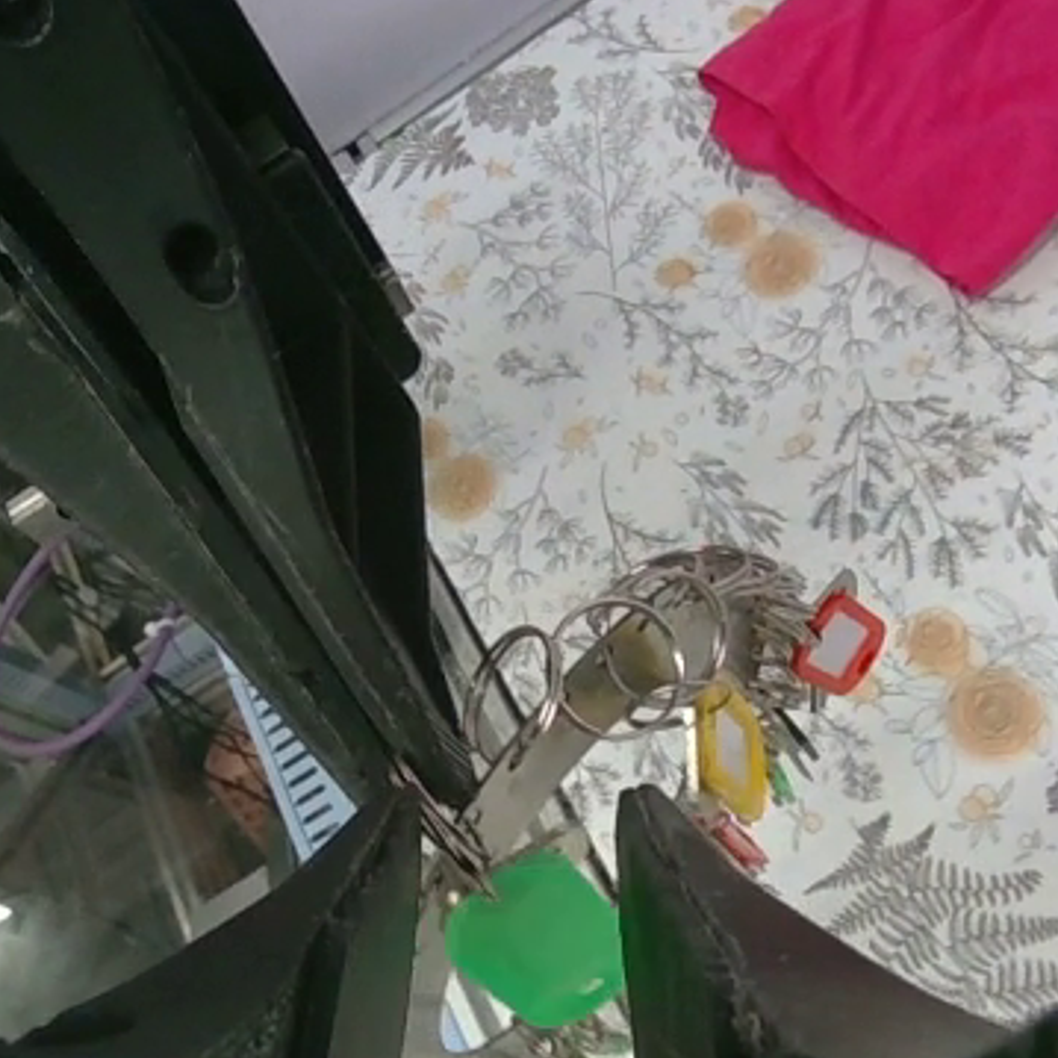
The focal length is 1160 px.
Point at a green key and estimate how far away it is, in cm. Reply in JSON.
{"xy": [537, 944], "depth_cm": 17.8}
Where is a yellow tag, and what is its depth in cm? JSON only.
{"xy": [735, 773], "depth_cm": 20.2}
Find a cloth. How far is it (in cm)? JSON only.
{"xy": [938, 89], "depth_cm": 58.0}
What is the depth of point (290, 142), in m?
0.172
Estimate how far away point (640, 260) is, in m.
0.631
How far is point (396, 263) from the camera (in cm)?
68.8
